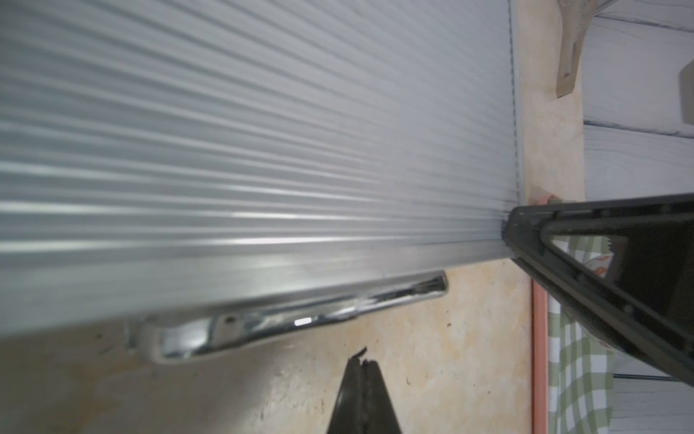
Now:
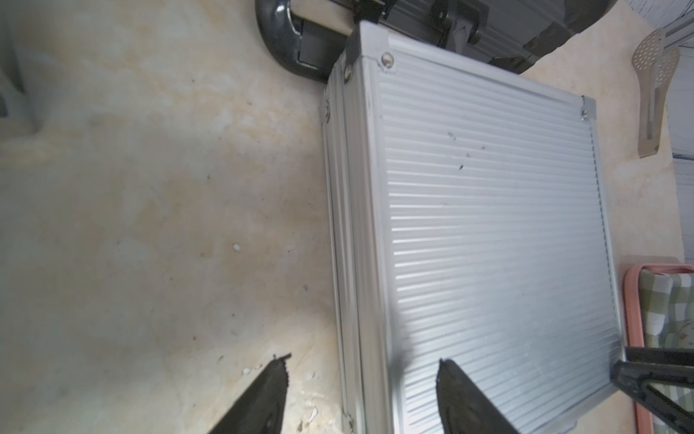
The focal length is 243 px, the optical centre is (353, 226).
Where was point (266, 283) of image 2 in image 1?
out of view
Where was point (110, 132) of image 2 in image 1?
out of view
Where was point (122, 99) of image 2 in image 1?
out of view
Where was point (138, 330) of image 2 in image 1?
out of view
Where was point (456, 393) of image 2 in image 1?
on the gripper
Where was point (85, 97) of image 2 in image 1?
out of view
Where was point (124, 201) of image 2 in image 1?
out of view
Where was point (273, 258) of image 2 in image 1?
out of view
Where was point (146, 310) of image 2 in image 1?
out of view
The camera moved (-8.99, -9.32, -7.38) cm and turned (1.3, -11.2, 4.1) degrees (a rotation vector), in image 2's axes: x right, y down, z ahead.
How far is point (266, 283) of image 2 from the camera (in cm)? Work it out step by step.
Match in image 1: out of view, so can't triangulate
Depth ≈ 13.9 cm
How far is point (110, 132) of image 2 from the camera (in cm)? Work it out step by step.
Match in image 1: out of view, so can't triangulate
Depth ≈ 11.7 cm
